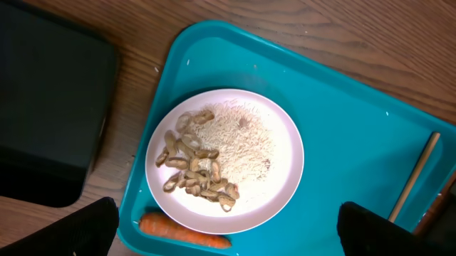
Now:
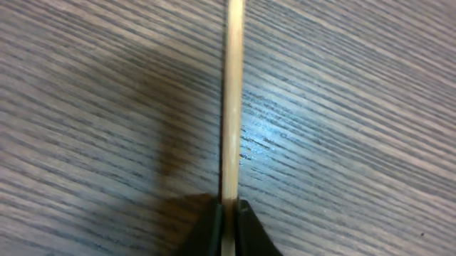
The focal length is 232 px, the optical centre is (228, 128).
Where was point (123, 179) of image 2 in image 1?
out of view
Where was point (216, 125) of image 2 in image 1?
out of view
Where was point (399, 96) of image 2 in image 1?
out of view
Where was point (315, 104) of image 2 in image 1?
out of view
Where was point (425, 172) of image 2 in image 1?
out of view
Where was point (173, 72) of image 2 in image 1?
out of view
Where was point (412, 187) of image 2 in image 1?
[441, 0]
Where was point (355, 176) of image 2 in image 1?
out of view
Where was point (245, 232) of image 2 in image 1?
on the gripper
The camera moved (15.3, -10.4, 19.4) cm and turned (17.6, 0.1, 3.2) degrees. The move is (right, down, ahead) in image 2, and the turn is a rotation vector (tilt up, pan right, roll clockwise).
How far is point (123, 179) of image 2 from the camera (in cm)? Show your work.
In image 1: out of view, so can't triangulate
Depth by eye ~ 9.4 cm
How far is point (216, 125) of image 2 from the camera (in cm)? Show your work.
In image 1: out of view, so can't triangulate
Depth by eye ~ 9.9 cm
